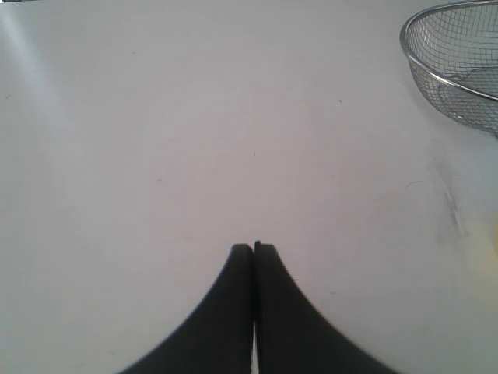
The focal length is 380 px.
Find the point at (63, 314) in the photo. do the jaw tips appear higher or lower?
Higher.

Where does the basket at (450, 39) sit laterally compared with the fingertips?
21.9 cm right.

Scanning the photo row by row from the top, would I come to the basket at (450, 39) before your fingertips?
Yes.

